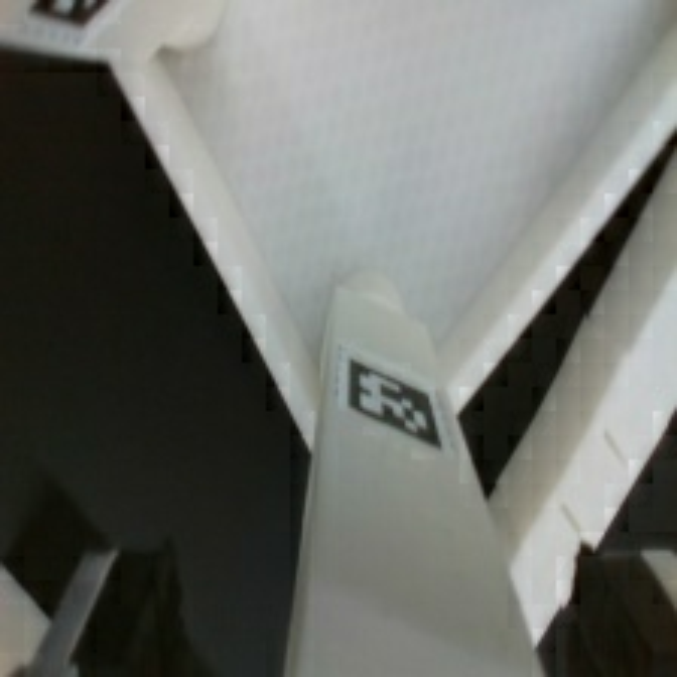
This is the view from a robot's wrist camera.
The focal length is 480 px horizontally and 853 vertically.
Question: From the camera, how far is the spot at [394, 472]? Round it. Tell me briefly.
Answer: Maybe 0.09 metres.

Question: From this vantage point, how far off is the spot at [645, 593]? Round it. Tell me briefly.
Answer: About 0.08 metres from the camera.

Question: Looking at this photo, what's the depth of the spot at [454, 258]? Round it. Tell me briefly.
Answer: Roughly 0.19 metres.

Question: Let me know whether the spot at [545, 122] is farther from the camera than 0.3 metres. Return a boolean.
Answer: False

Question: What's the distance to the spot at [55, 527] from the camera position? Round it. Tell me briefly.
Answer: Roughly 0.20 metres from the viewpoint.

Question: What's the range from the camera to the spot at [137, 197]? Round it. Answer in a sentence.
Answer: Its depth is about 0.18 metres.

